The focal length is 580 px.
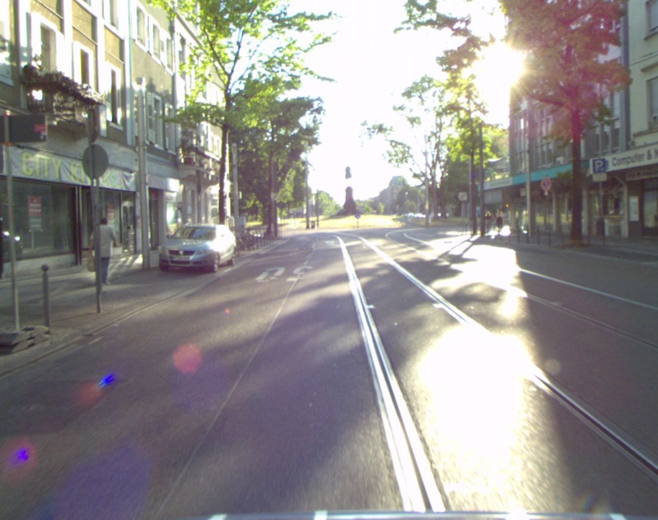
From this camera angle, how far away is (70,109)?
17706 mm

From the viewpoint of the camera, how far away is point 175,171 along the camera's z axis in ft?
102

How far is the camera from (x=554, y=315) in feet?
31.8

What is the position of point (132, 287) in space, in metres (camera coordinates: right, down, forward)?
(-4.90, 0.68, 14.34)

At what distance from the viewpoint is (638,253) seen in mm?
21498

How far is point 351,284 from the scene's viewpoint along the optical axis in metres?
14.4

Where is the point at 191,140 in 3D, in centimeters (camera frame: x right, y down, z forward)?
(-778, -673, 3203)

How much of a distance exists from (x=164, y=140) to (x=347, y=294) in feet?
66.4

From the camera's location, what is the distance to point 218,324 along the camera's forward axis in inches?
371

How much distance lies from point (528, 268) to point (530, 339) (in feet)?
33.7

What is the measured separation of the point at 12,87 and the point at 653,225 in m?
26.7

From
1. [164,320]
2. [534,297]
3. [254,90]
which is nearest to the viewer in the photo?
[164,320]

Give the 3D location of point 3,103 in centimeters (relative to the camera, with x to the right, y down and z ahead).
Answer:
(-866, -416, 1496)

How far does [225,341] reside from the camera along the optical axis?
8.16 m

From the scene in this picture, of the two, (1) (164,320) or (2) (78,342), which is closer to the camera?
(2) (78,342)

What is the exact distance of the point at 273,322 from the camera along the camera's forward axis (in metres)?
9.50

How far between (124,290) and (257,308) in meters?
4.56

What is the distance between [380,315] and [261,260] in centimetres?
1338

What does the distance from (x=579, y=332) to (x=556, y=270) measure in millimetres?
8954

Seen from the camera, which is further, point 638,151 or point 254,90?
point 638,151

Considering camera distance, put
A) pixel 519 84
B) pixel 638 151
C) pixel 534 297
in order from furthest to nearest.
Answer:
1. pixel 638 151
2. pixel 519 84
3. pixel 534 297

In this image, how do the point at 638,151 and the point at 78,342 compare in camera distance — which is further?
the point at 638,151

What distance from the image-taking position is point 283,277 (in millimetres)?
16348
